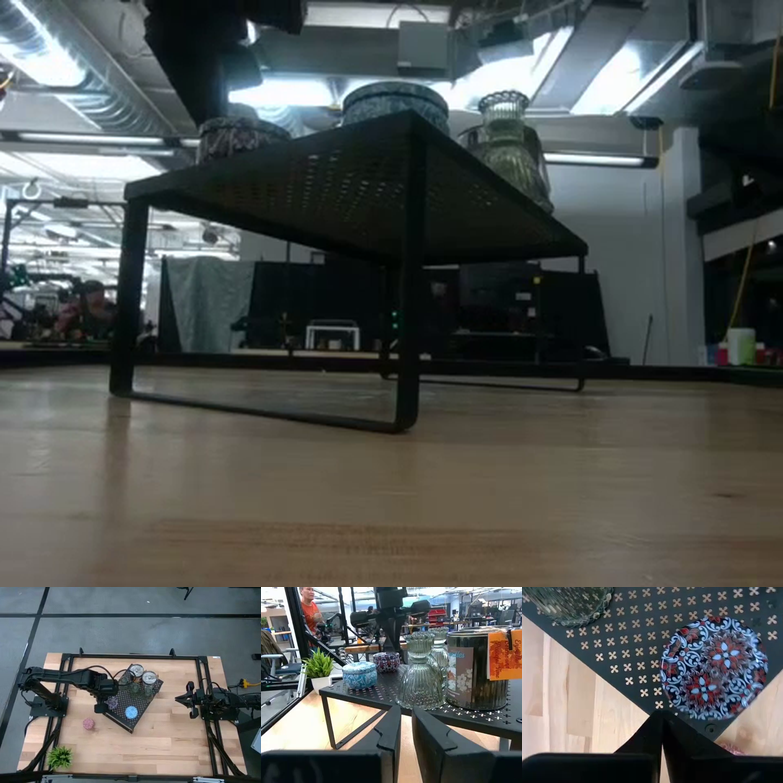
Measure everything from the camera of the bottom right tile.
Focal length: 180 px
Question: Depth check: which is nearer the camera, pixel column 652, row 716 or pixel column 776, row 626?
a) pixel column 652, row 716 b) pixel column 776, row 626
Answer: a

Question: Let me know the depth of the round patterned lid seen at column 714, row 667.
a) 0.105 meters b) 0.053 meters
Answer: a

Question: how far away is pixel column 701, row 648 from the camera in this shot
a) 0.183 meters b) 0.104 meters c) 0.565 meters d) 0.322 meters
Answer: b

